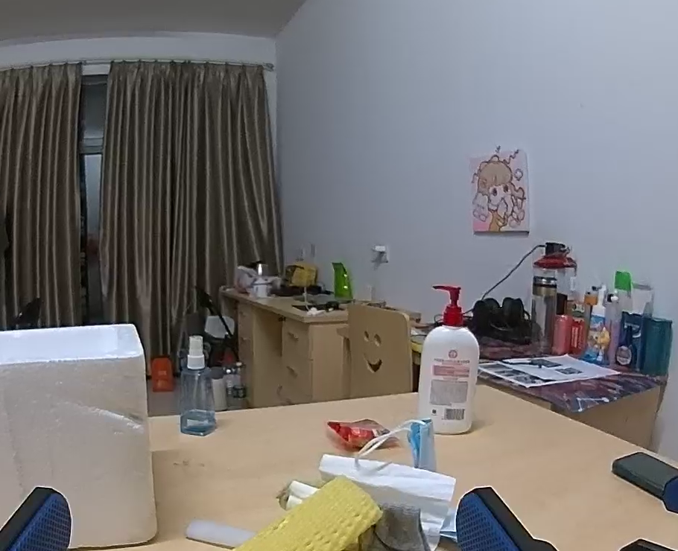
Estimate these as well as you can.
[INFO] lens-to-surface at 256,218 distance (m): 3.83
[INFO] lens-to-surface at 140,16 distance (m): 3.16
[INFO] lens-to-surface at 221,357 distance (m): 3.08
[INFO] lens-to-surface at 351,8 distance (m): 2.60
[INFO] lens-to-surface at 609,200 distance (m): 1.19
